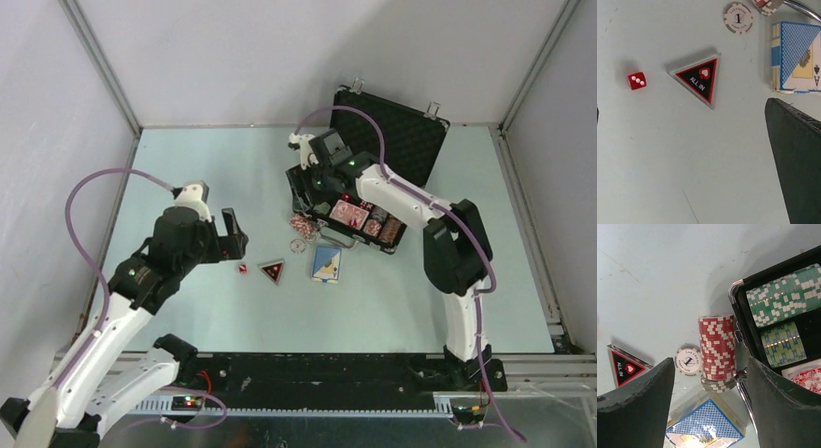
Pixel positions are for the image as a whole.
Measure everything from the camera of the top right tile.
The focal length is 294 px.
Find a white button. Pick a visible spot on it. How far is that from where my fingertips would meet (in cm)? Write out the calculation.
Where the fingertips would meet: pixel (678, 103), depth ≈ 14.9 cm
White button: pixel (738, 17), depth ≈ 37.9 cm
Ahead = object depth - fingertip depth = 37.9 - 14.9 = 23.0 cm
Right of the fingertips ≈ 7.4 cm
Down from the fingertips ≈ -8.3 cm
Straight-line distance = √(ahead² + right² + down²) = √(23.0² + 7.4² + (-8.3)²) = 25.5 cm
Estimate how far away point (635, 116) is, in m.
0.336
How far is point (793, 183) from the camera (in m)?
0.112
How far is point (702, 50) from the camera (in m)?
0.365
